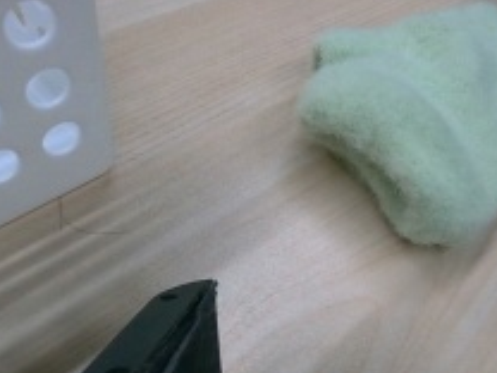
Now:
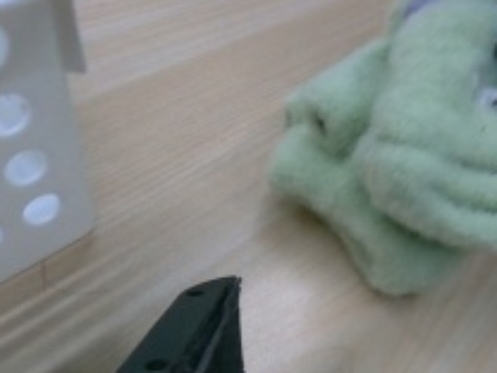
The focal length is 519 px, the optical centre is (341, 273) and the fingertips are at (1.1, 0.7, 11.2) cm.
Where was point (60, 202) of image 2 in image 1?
[81, 132]
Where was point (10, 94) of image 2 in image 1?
out of view
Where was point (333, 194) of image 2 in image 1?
[366, 139]
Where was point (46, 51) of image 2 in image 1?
out of view
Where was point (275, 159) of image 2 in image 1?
[303, 103]
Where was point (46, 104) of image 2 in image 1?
[73, 15]
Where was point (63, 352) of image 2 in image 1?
[80, 292]
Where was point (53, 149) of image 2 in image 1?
[77, 70]
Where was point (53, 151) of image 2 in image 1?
[77, 72]
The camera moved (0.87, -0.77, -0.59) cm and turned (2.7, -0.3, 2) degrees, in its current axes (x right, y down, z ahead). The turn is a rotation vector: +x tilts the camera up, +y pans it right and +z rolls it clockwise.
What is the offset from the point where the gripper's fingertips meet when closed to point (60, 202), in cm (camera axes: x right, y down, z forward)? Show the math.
Same point in image 1: (81, 132)
Lens distortion: small
With the camera's turn undone = (81, 132) rotated by (-2.7, 0.3, -2) degrees = (83, 167)
Parallax in y = 167 − 202 = -35 px
Pixels from centre = 167 − 273 = -106 px
Depth = (focal length × move down − pixels from centre × move ahead) ÷ parallax = (519 × (-0.77) − (-106) × (-0.59)) ÷ (-35) = (-399.63 − 62.54) ÷ (-35) = -462.17 ÷ (-35) = 13.2 cm
Right of the camera = (x − centre x) × depth ÷ focal length = (60 − 341) × 13.2 ÷ 519 = -7.1 cm
Down from the camera = (y − centre y) × depth ÷ focal length = (202 − 273) × 13.2 ÷ 519 = -1.8 cm
Offset = (right, down, depth) − fingertips = (-7.1, -1.8, 13.2) − (1.1, 0.7, 11.2) = (-8.2, -2.5, 2.0) cm
Between the fingers? no
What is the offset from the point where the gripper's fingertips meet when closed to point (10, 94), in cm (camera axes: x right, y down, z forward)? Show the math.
Same point in image 1: out of view, so can't triangulate
Depth by eye ≈ 9.9 cm
Right of the camera = (x − centre x) × depth ÷ focal length = (10 − 341) × 9.9 ÷ 519 = -6.3 cm
Down from the camera = (y − centre y) × depth ÷ focal length = (94 − 273) × 9.9 ÷ 519 = -3.4 cm
Offset = (right, down, depth) − fingertips = (-6.3, -3.4, 9.9) − (1.1, 0.7, 11.2) = (-7.4, -4.1, -1.3) cm
Between the fingers? no
